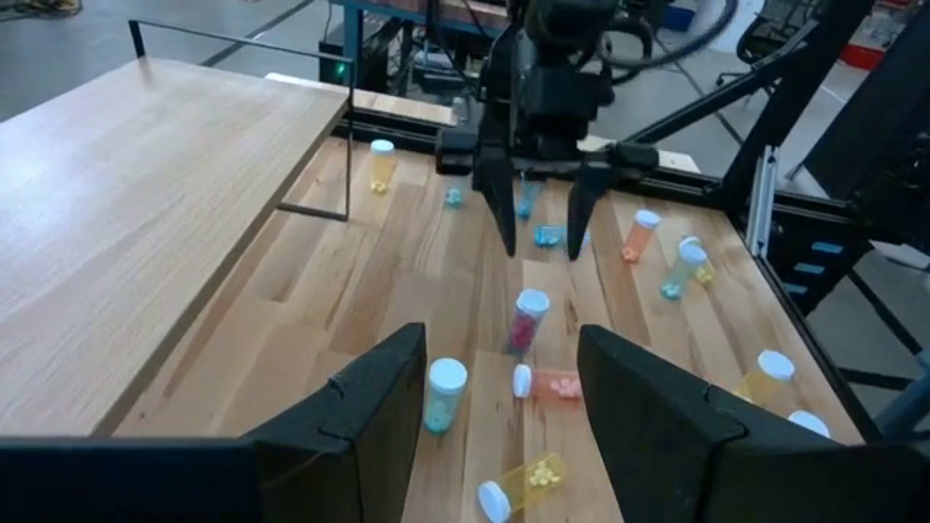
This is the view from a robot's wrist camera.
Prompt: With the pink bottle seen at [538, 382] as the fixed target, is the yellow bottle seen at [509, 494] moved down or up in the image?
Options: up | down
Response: up

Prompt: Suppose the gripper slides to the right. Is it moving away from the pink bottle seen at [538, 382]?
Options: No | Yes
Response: No

